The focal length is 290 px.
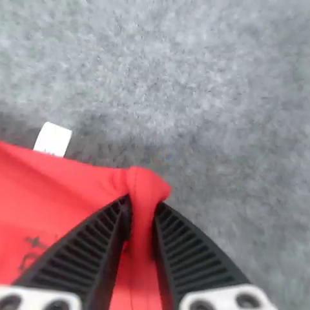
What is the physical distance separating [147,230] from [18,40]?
0.12 meters

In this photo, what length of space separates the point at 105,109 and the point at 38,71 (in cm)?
4.2

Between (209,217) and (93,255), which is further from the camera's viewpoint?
(209,217)

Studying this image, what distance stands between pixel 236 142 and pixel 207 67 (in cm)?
4.9

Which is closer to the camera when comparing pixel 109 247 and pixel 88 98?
pixel 109 247

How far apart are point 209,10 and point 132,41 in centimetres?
4.9

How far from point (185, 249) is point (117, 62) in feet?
0.38

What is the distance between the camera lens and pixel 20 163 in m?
0.16

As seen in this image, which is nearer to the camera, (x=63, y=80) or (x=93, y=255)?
(x=93, y=255)

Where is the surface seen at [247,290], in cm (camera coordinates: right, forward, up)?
(2.4, 7.5, -3.5)

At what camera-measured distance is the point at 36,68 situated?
16.5 centimetres

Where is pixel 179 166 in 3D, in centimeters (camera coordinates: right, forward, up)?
(1.5, 17.6, -0.7)

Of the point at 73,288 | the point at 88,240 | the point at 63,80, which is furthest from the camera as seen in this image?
the point at 63,80

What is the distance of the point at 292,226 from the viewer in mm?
184

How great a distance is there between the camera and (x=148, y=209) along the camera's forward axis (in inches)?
5.19

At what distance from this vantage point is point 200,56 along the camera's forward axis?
0.17 metres

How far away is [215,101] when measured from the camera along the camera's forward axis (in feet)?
0.58

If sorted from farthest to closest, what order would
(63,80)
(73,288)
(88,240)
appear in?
1. (63,80)
2. (88,240)
3. (73,288)

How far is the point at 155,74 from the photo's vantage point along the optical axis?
0.562 feet

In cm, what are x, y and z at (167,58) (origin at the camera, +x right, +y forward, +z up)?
(0.7, 17.2, 5.6)

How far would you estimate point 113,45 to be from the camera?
168mm

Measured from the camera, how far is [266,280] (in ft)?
0.61

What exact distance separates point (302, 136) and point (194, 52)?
0.281ft
